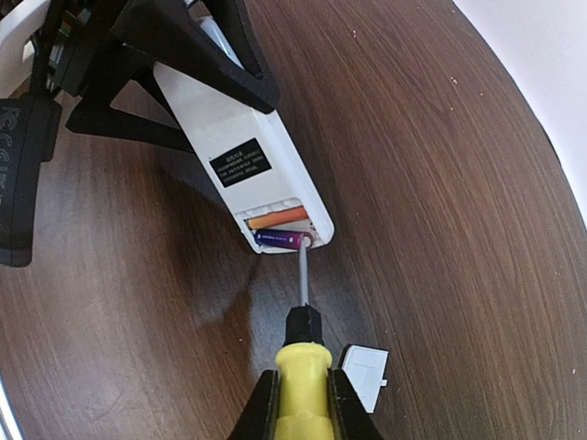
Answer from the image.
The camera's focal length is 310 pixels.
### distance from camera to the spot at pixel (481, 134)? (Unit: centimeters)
31.9 centimeters.

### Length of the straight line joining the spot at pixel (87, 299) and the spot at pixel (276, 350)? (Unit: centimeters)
13.5 centimeters.

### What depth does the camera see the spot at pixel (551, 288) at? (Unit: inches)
11.1 inches.

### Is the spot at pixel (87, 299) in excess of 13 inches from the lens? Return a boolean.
False

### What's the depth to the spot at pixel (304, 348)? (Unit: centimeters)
9.2 centimeters.

